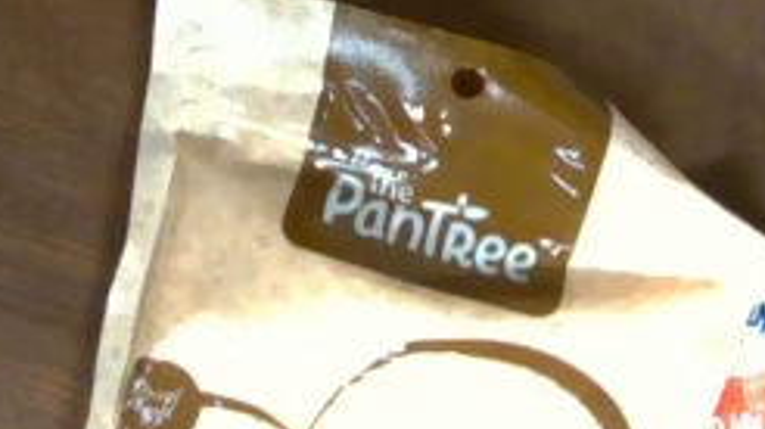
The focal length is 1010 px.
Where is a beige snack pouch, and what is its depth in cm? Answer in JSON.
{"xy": [433, 290], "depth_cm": 24.5}
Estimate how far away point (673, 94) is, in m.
0.270
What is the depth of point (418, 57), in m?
0.241
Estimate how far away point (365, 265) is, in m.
0.248
